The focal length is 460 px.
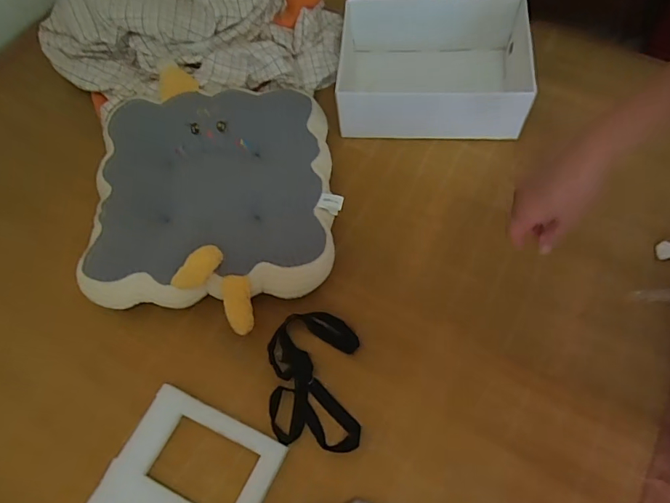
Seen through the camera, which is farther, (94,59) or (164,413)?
(94,59)

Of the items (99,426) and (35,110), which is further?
(35,110)

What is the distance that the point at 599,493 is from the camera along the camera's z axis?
0.605 metres

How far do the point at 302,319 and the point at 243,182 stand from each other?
260mm

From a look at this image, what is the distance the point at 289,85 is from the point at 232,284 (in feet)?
1.480

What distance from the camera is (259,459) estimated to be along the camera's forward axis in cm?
62.8

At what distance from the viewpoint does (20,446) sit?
691 mm

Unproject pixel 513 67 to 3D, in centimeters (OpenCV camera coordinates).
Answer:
(35.2, -36.4, 90.9)

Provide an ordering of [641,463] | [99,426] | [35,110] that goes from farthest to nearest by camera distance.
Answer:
[35,110] → [99,426] → [641,463]

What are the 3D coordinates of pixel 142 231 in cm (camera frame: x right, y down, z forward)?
(-32.2, -3.3, 77.1)

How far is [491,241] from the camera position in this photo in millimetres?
785

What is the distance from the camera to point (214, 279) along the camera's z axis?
71.6 centimetres

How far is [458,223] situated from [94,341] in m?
0.637

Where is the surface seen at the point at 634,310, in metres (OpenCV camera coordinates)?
(0.466, 0.092, 0.717)

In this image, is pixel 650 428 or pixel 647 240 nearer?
pixel 650 428

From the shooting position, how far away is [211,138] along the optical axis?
82.1 cm

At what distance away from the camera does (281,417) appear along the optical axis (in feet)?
2.158

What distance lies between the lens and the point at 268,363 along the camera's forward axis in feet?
2.290

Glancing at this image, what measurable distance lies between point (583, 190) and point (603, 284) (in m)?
0.361

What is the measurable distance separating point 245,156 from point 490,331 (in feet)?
1.675

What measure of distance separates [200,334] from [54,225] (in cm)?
38.5

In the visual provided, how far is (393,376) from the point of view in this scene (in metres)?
0.692

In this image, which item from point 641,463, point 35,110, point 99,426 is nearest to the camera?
point 641,463
